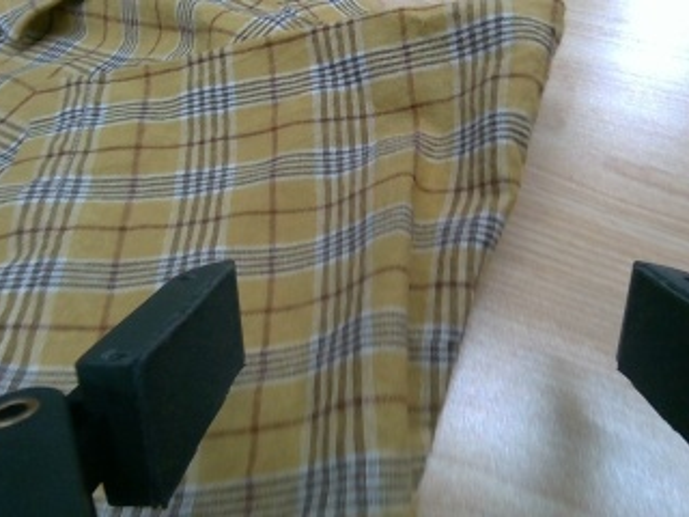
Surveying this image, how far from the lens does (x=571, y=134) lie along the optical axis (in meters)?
0.154

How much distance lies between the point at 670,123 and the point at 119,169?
0.188m

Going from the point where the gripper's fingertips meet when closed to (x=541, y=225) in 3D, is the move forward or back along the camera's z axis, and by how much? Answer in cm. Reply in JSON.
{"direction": "forward", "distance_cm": 2.8}

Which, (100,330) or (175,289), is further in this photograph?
(100,330)

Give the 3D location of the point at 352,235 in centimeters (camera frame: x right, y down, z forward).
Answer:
(0.2, -0.6, 13.2)

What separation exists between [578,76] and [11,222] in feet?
0.660

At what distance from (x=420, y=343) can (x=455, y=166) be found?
5.5cm

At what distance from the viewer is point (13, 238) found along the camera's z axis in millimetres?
155

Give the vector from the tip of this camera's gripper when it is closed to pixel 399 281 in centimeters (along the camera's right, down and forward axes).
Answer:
(-0.6, -0.1, 0.2)

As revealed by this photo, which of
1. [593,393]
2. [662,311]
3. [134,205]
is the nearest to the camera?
[662,311]

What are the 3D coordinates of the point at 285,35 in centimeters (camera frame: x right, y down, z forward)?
(-2.0, -7.8, 16.7)

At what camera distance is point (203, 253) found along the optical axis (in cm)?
14.2

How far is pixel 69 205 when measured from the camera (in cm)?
15.8

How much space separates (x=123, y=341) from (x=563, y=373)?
3.99 inches

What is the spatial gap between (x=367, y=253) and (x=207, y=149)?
74mm

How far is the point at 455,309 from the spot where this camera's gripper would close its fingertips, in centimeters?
1.1

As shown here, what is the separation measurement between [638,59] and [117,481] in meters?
0.205

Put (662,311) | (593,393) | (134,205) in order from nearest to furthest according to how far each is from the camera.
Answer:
(662,311) < (593,393) < (134,205)

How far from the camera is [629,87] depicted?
0.527 feet

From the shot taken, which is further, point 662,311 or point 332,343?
point 332,343

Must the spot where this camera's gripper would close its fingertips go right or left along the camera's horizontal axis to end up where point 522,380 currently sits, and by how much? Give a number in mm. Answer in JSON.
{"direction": "right", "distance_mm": 26}

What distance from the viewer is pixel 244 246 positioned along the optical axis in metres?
0.141

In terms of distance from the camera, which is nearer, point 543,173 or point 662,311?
point 662,311

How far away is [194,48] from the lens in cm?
19.0

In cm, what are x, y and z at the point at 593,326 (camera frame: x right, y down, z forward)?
(6.8, 1.8, 12.1)

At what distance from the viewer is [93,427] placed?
6.6 cm

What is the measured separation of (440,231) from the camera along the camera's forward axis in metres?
0.127
